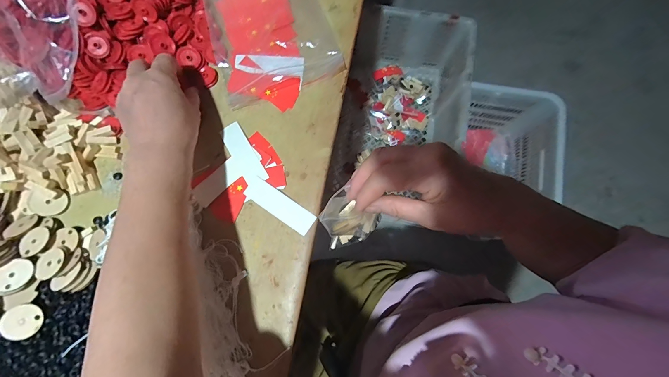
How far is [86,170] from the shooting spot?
35.0 cm

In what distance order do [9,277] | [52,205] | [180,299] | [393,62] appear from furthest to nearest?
[393,62] > [52,205] > [9,277] > [180,299]

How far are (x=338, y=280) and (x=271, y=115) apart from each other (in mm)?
344

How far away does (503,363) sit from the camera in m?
0.24

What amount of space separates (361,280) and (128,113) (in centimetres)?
43.0

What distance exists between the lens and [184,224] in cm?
25.2

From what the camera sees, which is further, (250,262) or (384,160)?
(250,262)

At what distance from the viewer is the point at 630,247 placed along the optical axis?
0.885ft

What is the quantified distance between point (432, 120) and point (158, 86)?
2.140 feet

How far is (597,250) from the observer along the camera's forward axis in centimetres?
28.9

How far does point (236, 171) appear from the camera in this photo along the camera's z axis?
1.129 ft

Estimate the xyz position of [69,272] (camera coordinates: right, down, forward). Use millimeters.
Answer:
(-294, 93, 316)

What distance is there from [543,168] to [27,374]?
1.02 m

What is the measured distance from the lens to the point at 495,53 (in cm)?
125.9

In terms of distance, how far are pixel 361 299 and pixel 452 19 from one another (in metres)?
0.63

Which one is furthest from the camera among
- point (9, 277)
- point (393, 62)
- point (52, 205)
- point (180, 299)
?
point (393, 62)

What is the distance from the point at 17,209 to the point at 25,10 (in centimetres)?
22.5

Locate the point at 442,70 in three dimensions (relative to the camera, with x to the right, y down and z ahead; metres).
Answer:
(0.285, -0.311, 0.751)

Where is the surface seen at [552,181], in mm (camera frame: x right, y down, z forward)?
(550, -17, 720)

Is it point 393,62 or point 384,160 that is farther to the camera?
point 393,62

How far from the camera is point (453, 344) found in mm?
288

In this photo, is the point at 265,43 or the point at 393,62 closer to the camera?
the point at 265,43

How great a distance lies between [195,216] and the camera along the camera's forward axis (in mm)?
337
